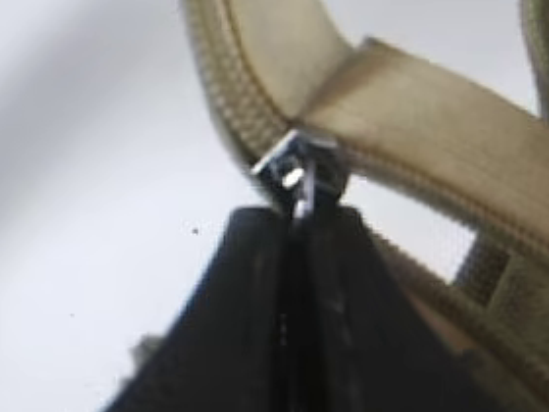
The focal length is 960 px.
The photo places the surface at (79,334) at a depth of 403 mm.
The estimated distance from the surface at (222,387) to the surface at (91,42) is 345 mm.
The z-distance from the camera to the surface at (163,101) is 389 mm.
The surface at (91,42) has a depth from the camera of 408 mm.
